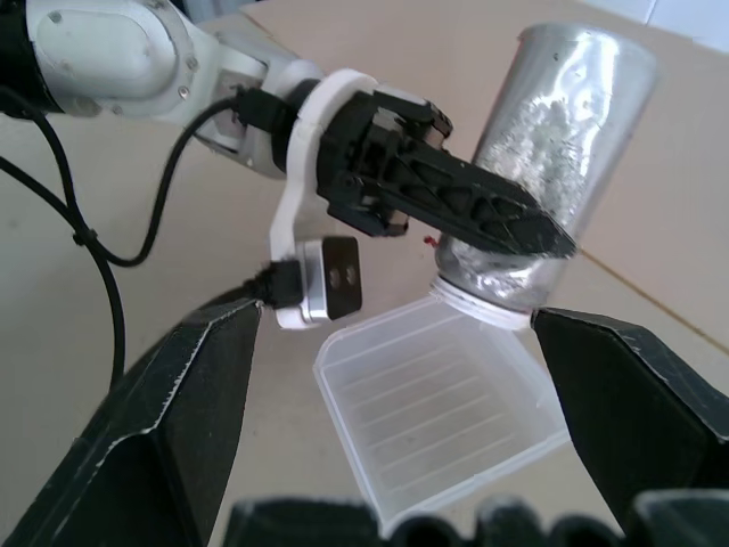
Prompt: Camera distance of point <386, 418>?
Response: About 260 mm

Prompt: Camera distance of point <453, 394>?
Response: About 269 mm

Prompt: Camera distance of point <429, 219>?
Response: About 173 mm

